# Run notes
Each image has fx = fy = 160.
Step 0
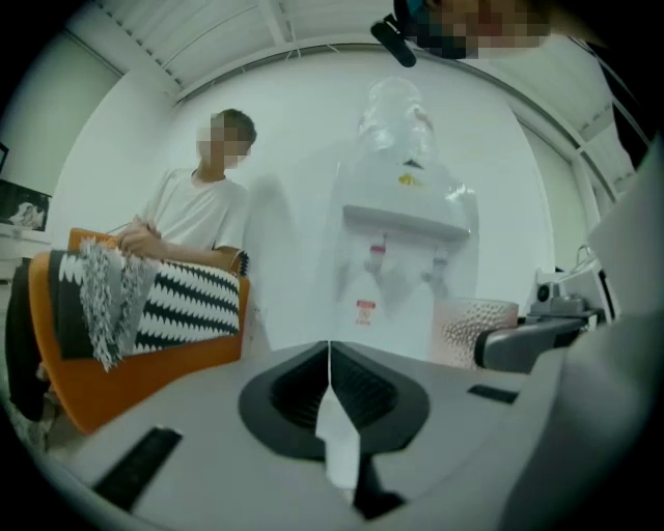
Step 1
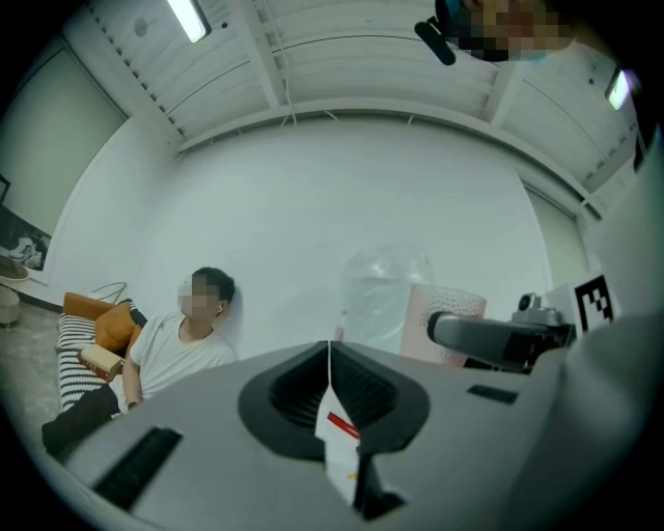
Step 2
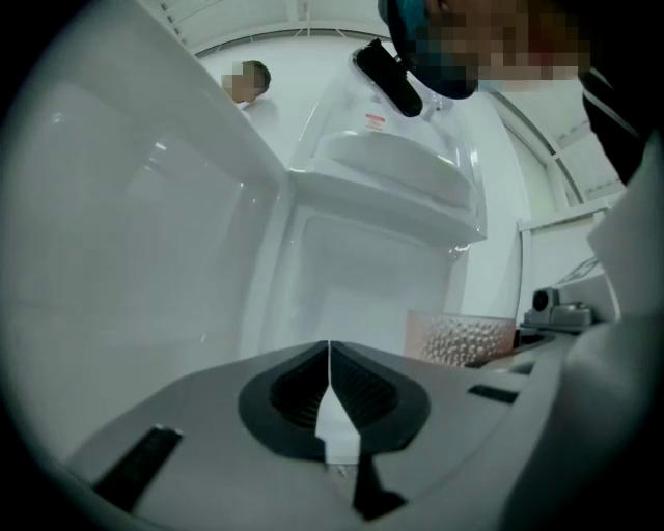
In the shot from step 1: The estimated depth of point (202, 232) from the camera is 86.7 centimeters.
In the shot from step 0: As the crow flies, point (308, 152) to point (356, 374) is 76.9 centimeters.
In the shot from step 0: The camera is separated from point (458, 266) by 25.2 centimeters.
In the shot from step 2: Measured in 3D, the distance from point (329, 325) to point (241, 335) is 15.5 centimeters.
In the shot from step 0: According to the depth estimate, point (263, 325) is 50.4 centimeters from the camera.
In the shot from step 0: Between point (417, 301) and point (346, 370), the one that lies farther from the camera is point (417, 301).
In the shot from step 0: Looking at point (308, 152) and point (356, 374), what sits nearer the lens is point (356, 374).
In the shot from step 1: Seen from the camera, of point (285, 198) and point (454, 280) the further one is point (285, 198).
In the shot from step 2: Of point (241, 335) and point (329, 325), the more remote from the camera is point (329, 325).
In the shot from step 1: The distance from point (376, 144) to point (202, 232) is 134.0 centimeters.
